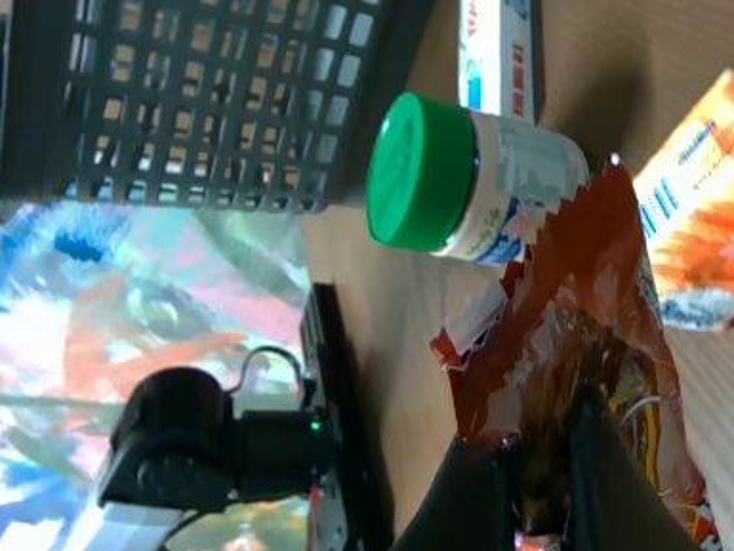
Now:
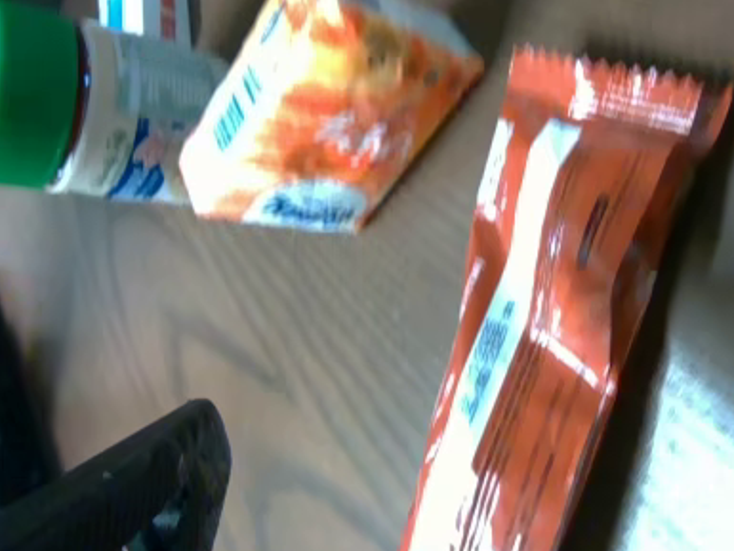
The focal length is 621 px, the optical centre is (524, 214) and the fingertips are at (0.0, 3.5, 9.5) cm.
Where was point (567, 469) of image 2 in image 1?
out of view
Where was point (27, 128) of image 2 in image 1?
[433, 206]
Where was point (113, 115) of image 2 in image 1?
[493, 195]
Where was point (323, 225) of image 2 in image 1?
[696, 326]
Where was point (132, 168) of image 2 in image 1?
[499, 241]
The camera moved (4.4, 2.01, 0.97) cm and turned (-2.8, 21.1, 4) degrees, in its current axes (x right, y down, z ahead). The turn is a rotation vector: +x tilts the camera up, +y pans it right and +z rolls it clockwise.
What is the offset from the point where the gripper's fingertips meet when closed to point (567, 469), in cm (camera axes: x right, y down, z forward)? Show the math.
Match in image 1: out of view, so can't triangulate
Depth by eye ≈ 13.0 cm
Right of the camera = (x − centre x) × depth / focal length = (567 − 524) × 13.0 / 621 = 0.9 cm
Down from the camera = (y − centre y) × depth / focal length = (469 − 214) × 13.0 / 621 = 5.3 cm
From the fingertips = (right, down, depth) − fingertips = (0.9, 5.3, 13.0) − (0.0, 3.5, 9.5) = (0.9, 1.8, 3.5) cm
Is that point where the fingertips would close? no
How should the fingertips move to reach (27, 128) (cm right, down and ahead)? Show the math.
Match in image 1: (433, 206)
Lens distortion: small
Without the rotation = (433, 206) rotated by (2.8, -21.1, -4) degrees = (172, 188)
Shift in x = 172 − 27 = 145 px
Pixels from centre = 172 − 524 = -352 px
Depth = (focal length × move right − pixels from centre × move ahead) / shift = (621 × 4.4 − (-352) × 0.97) / 145 = (2732.4 − (-341.44)) / 145 = 3073.84 / 145 = 21.2 cm
Right of the camera ≈ -17.2 cm
Down from the camera ≈ -3.0 cm
From the fingertips = (right, down, depth) − fingertips = (-17.2, -3.0, 21.2) − (0.0, 3.5, 9.5) = (-17.2, -6.5, 11.7) cm
Is that point where the fingertips would close? no
